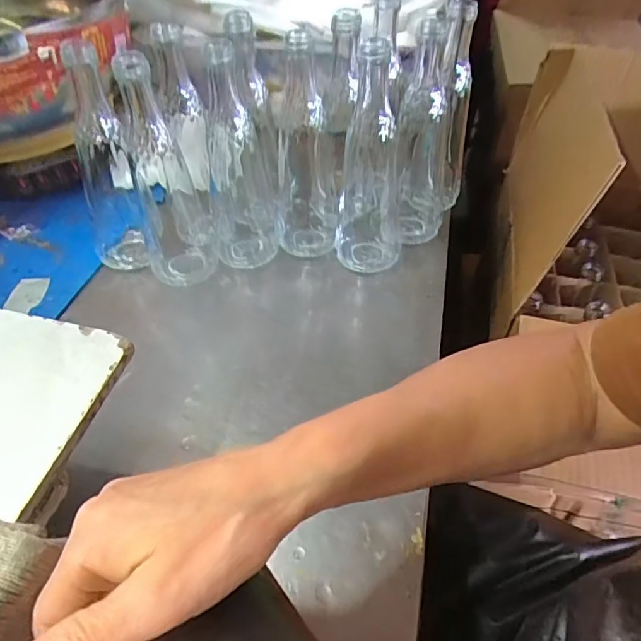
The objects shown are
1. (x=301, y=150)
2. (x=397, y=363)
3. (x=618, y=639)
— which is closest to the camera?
(x=618, y=639)

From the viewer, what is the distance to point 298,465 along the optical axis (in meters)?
0.207

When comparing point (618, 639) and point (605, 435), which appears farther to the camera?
point (605, 435)

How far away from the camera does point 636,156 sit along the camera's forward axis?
796 mm

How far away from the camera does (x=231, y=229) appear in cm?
55.8

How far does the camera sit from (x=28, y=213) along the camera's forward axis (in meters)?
0.605

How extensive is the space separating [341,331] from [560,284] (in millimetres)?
387

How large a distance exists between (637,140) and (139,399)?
808mm

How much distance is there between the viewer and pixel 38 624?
19.7cm

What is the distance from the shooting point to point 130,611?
17.2 cm

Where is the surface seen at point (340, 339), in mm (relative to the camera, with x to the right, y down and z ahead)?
(18, 18, 472)

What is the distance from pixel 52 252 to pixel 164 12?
0.371 metres

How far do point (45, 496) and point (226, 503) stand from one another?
12.5 centimetres

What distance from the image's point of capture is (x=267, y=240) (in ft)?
1.836

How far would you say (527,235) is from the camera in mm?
937

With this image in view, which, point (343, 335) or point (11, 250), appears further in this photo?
point (11, 250)

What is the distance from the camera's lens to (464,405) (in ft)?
0.842

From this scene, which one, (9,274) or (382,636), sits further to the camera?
(9,274)

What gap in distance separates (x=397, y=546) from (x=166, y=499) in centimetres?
20.1

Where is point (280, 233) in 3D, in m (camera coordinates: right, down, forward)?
(-0.044, -0.096, 0.558)

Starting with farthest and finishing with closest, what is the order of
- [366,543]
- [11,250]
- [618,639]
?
[11,250] → [366,543] → [618,639]

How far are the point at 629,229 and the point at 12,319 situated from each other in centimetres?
83.0

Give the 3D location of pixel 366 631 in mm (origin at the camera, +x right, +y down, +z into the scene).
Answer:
(29, 191, 313)
